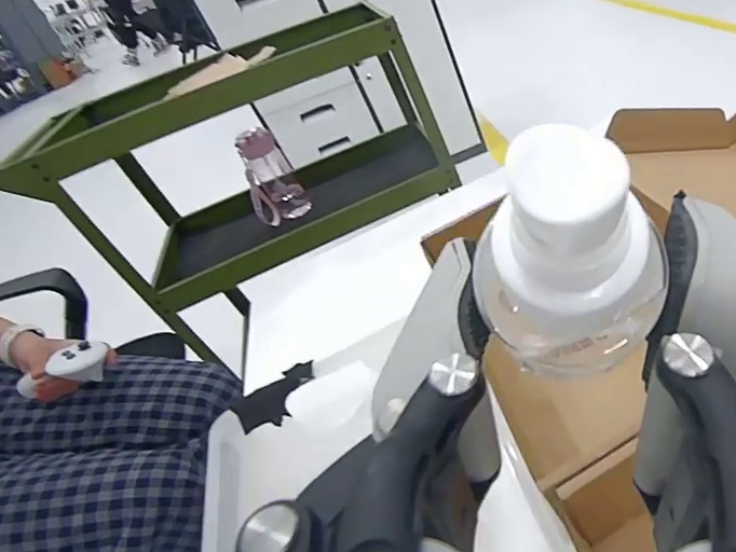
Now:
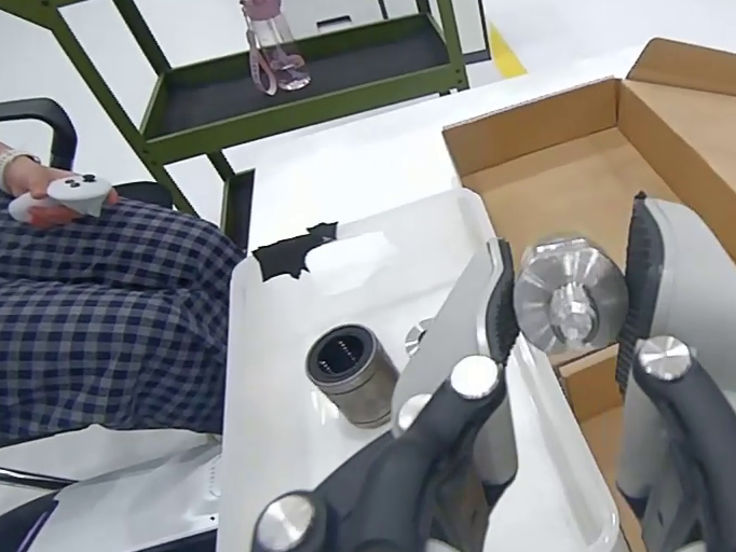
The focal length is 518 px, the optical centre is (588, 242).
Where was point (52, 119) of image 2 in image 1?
[62, 287]
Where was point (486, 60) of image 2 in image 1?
[481, 154]
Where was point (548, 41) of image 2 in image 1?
[540, 125]
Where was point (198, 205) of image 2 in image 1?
[215, 346]
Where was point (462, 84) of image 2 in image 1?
[454, 183]
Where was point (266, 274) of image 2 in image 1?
[247, 426]
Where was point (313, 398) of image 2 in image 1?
hidden
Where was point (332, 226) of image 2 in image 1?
[308, 366]
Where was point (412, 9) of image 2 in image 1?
[401, 120]
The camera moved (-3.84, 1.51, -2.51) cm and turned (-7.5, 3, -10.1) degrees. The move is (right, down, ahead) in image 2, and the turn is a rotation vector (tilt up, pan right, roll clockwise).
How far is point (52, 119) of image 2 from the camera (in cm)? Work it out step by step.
Same point in image 1: (62, 287)
Lens distortion: too large to triangulate
Depth ≈ 76.3 cm
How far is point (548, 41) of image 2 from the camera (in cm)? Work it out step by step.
Same point in image 1: (540, 125)
Lens distortion: small
With the camera's turn undone = (540, 125) rotated by (7.5, -3, 10.1) degrees = (539, 41)
Disparity in x = 539 - 548 = -9 px, too small to triangulate
Depth ≈ 214.6 cm
